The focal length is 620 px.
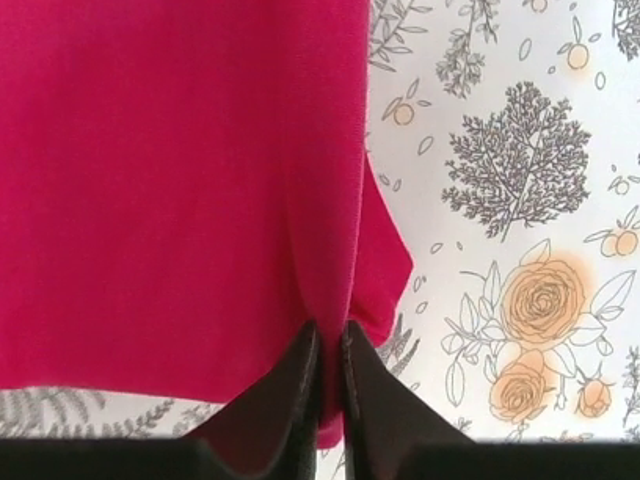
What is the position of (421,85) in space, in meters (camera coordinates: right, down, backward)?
(0.037, -0.056, -0.222)

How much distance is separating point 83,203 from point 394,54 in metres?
0.116

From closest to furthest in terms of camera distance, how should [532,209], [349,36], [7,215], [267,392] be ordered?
1. [267,392]
2. [349,36]
3. [7,215]
4. [532,209]

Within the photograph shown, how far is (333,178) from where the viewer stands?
0.524ft

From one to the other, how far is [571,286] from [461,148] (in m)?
0.079

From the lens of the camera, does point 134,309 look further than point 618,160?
No

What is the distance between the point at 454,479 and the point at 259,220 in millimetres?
145

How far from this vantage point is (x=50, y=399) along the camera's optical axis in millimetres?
223

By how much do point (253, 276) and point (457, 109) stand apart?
102 millimetres

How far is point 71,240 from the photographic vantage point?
18.1 cm

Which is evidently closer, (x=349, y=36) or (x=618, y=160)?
(x=349, y=36)

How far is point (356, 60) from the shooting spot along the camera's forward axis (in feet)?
0.510

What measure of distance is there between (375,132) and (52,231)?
0.370ft

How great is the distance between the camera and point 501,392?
261 millimetres

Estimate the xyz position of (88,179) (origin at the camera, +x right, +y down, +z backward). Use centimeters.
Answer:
(-6.6, -1.7, -17.9)

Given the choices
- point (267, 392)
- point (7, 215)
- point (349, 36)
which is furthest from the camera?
point (7, 215)

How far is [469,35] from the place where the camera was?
22.2cm

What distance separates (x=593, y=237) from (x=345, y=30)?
15.4cm

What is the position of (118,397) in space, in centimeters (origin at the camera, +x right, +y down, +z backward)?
(-7.4, 5.8, -22.8)

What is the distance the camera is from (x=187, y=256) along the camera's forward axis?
183 mm

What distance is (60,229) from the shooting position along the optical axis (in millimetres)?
180

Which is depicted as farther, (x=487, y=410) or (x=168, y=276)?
(x=487, y=410)

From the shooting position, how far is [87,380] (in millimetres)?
187
